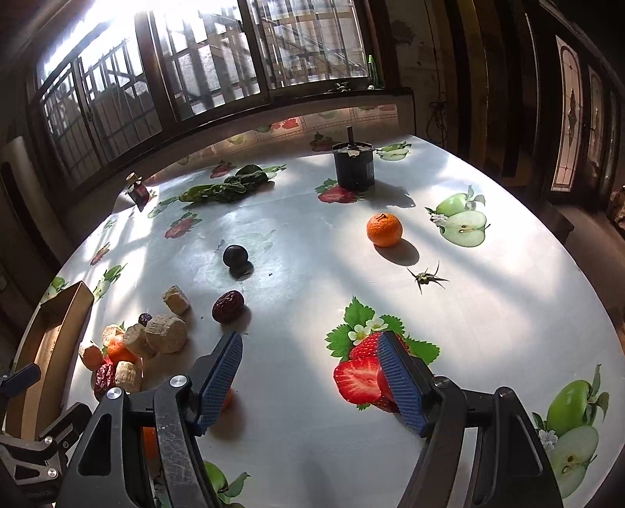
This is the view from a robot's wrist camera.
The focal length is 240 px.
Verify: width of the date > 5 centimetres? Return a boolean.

False

